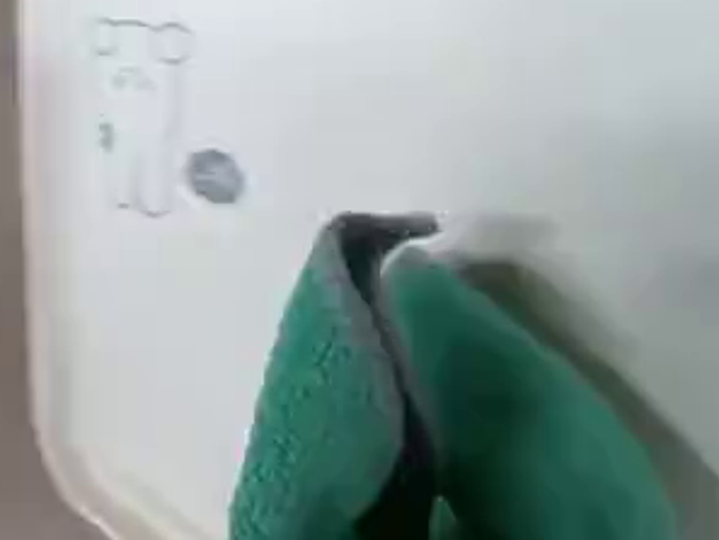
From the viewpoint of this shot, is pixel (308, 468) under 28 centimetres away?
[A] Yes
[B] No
A

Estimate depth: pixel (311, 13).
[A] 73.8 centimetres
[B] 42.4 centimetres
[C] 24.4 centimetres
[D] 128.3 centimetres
C

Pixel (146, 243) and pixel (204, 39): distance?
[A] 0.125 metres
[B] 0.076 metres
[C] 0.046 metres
B

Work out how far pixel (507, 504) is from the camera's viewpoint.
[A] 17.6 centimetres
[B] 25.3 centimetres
A

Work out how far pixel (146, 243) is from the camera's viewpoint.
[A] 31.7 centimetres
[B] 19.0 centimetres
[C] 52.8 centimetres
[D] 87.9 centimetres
A

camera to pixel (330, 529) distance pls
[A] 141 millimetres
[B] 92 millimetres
A

